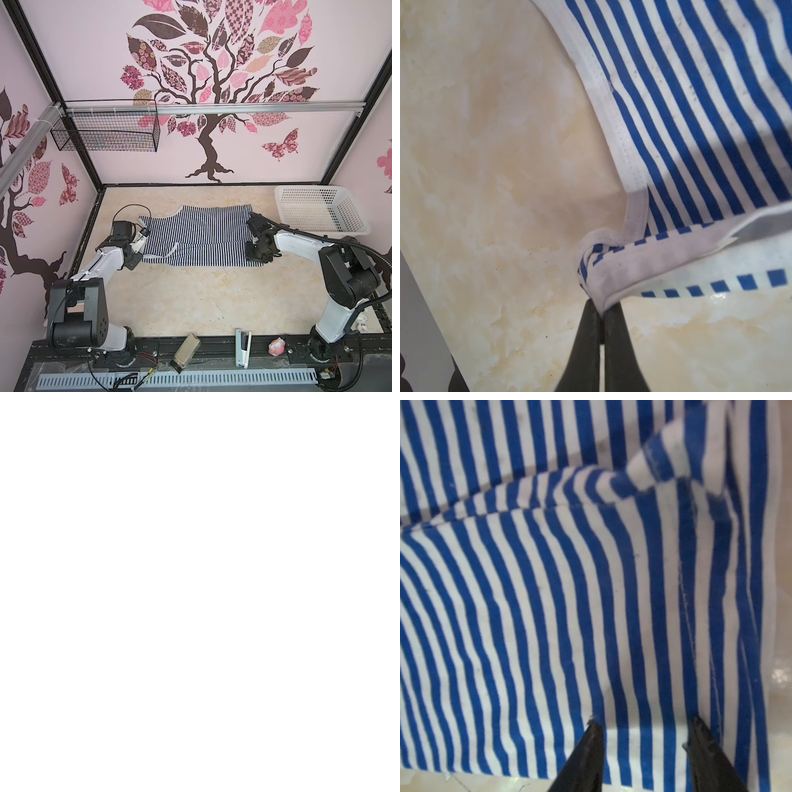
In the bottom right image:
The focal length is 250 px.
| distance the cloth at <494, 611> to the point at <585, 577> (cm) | 4.2 |
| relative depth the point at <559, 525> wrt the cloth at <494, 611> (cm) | -2.1 |
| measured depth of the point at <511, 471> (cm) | 9.2 |
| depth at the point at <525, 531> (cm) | 9.3 |
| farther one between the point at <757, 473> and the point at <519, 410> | point at <519, 410> |
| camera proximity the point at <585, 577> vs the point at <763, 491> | point at <763, 491> |
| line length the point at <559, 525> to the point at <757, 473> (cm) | 6.4 |
